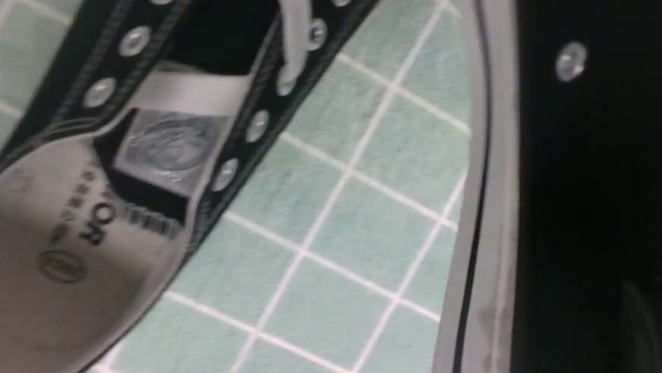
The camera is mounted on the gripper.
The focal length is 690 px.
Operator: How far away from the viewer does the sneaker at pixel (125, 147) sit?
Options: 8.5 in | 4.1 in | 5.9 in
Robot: 8.5 in
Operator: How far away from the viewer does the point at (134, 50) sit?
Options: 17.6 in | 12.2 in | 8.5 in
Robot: 8.5 in
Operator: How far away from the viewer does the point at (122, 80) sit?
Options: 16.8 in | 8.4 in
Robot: 8.4 in
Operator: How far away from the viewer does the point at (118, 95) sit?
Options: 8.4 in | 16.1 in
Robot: 8.4 in
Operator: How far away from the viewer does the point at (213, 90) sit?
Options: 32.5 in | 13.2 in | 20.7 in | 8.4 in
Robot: 8.4 in
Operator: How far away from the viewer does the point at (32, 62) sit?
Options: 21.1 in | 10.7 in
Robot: 10.7 in
